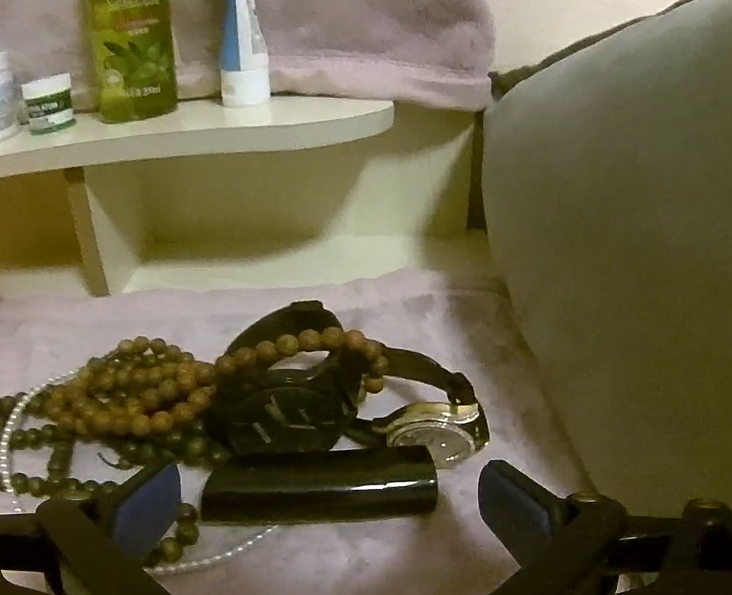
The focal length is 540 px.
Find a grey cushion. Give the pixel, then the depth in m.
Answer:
[697,194], 0.139 m

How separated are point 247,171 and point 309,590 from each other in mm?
268

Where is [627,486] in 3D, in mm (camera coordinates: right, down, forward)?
(87, 60, 158)

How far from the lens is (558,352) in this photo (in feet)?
0.689

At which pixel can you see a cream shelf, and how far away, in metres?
[198,127], 0.249 metres

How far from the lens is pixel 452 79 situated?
0.997 ft

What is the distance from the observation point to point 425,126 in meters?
0.336

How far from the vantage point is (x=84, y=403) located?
18.4cm

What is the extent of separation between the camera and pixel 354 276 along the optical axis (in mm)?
326

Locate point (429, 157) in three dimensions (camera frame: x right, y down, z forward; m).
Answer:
(0.042, -0.091, 0.349)

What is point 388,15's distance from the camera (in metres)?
0.287

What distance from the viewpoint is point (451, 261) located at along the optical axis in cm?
34.2

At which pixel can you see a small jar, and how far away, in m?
[48,104], 0.265 m

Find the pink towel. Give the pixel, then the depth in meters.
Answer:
[389,548], 0.162 meters

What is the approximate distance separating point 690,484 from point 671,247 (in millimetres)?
69

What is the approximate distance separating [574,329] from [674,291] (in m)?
0.056

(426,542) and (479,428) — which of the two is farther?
(479,428)

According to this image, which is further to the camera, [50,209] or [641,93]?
[50,209]

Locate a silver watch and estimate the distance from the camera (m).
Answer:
(429, 429), 0.181 m

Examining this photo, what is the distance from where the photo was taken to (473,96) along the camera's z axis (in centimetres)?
31.0

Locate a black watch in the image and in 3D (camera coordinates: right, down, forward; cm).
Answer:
(286, 408), at (-2.7, 3.7, 18.2)

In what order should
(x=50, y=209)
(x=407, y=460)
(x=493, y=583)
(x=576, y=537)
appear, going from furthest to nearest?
1. (x=50, y=209)
2. (x=407, y=460)
3. (x=493, y=583)
4. (x=576, y=537)

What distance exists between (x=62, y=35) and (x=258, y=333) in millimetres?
244
